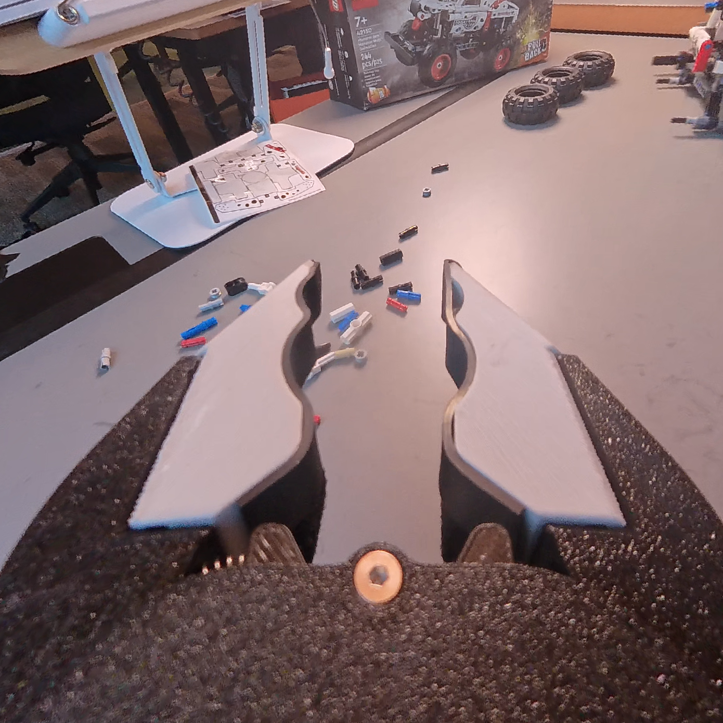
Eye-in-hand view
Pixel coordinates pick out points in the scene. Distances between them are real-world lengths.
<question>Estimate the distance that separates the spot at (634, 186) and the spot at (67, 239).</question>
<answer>50.4 cm</answer>
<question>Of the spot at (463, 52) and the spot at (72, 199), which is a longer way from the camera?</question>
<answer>the spot at (72, 199)</answer>
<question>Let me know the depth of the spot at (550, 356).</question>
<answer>9.1 cm</answer>
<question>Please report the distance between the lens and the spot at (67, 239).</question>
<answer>40.8 cm</answer>
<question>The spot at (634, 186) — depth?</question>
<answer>30.0 cm</answer>
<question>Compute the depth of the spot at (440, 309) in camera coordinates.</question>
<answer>25.9 cm</answer>
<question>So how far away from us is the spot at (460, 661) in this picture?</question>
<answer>4.9 cm</answer>
